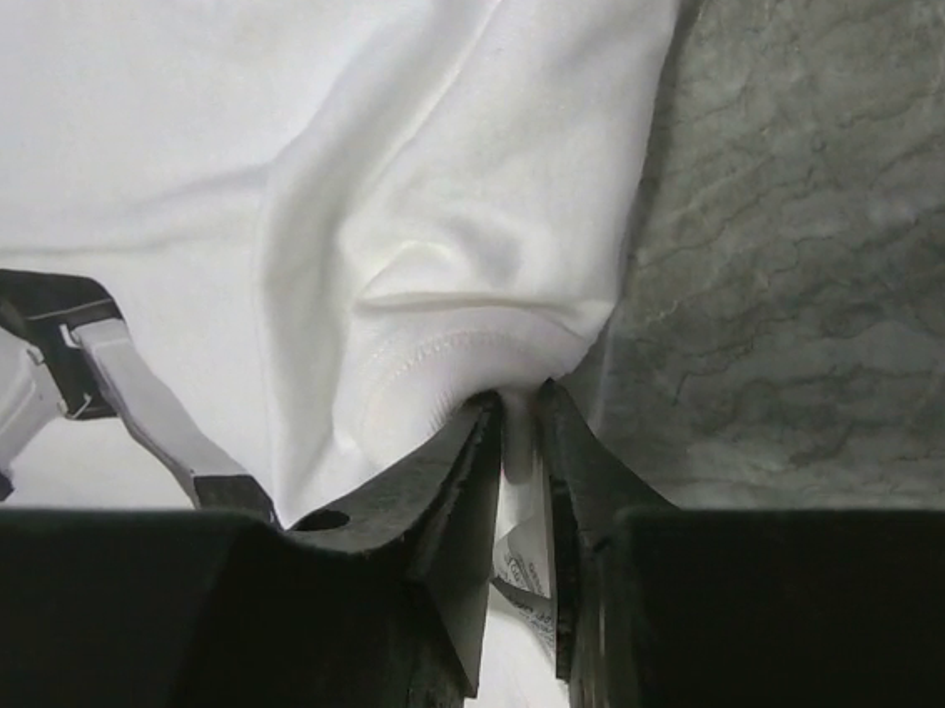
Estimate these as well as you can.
Prompt: For the white cloth seen at (339,151), what's the left/right correction for the gripper? (in m)
Response: Roughly 0.042 metres to the left for the white cloth seen at (339,151).

Prompt: How far does the arm still need to advance before the fingertips are even with the white cloth seen at (339,151)? (in m)
Response: The white cloth seen at (339,151) is 0.044 metres ahead.

